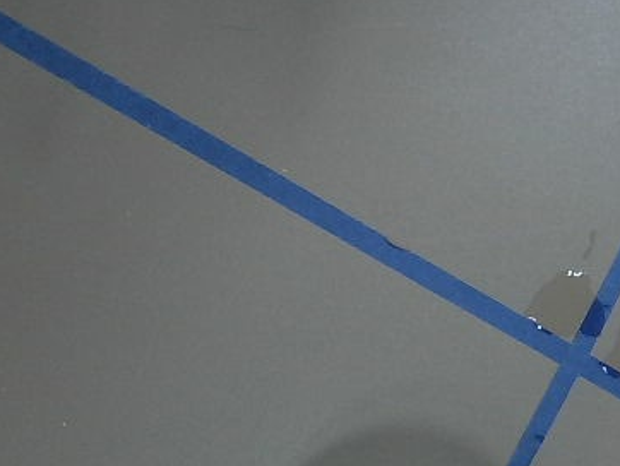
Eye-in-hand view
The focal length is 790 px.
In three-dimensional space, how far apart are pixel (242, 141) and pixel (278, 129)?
approximately 1.5 centimeters
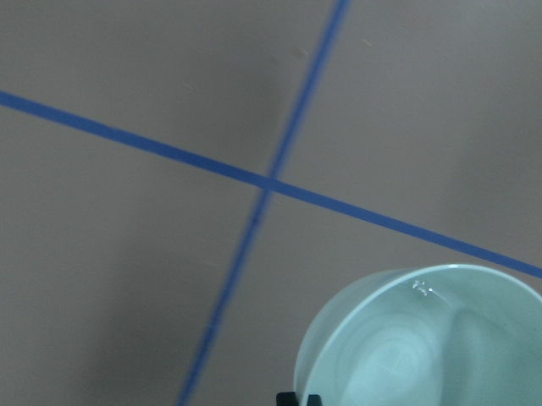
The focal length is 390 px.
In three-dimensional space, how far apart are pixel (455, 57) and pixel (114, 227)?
approximately 32.1 centimeters
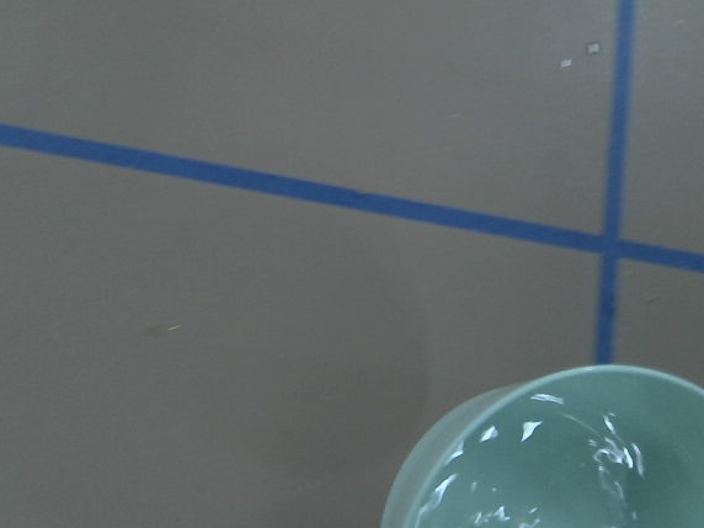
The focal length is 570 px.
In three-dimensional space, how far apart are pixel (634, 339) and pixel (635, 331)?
approximately 0.4 centimeters
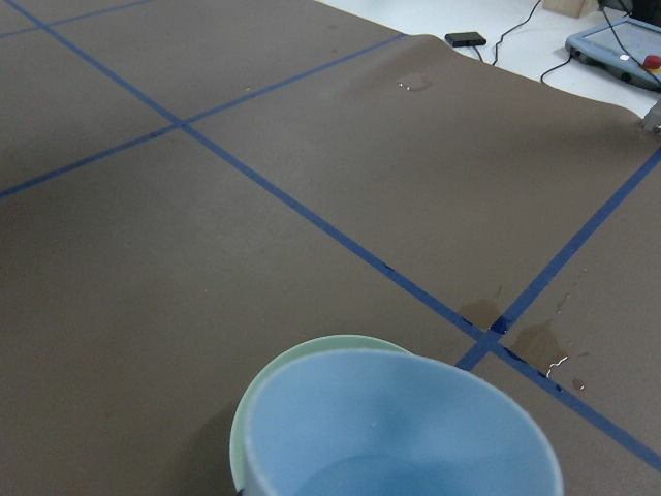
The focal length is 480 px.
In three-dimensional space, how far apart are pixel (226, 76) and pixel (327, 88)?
approximately 13.5 centimeters
